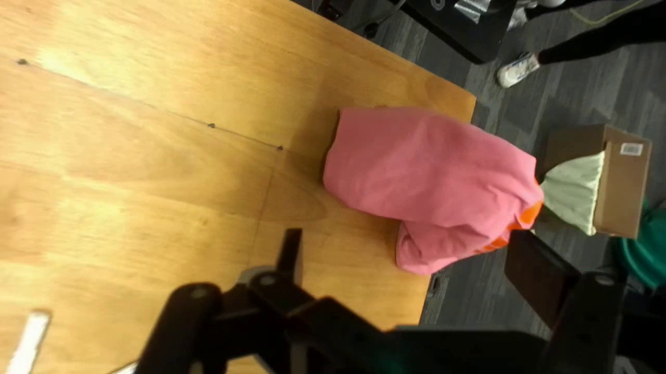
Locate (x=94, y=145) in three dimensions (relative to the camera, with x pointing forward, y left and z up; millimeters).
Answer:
(316, 198, 36)

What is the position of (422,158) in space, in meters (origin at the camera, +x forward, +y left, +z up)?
(0.360, -0.083, 0.029)

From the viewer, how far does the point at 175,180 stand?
34.3 centimetres

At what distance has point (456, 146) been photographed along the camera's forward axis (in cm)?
35.4

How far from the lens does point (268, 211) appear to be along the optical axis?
38.1 cm

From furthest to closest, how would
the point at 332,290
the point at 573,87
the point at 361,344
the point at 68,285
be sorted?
the point at 573,87, the point at 332,290, the point at 68,285, the point at 361,344

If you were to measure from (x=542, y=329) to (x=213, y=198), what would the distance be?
6.787ft

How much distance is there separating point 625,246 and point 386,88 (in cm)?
232.7

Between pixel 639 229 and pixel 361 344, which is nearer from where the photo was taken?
pixel 361 344

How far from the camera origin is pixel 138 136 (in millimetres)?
329

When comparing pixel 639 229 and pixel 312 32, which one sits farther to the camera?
pixel 639 229

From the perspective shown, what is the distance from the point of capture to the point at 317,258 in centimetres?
40.7

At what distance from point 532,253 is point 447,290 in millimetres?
1617

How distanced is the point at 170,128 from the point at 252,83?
8.6 centimetres

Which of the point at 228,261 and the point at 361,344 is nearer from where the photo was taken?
the point at 361,344

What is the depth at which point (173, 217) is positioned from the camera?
0.345 m

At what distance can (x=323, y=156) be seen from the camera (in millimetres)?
403

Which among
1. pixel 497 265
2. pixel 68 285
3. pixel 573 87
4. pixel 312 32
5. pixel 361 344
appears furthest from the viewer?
pixel 573 87

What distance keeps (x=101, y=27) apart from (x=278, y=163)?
18.5cm

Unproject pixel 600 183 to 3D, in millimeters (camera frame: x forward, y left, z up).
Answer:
(1802, -1253, 26)

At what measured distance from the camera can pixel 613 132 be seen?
1795mm

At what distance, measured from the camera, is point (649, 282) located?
207.2cm

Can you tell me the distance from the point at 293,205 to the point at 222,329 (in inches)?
11.22
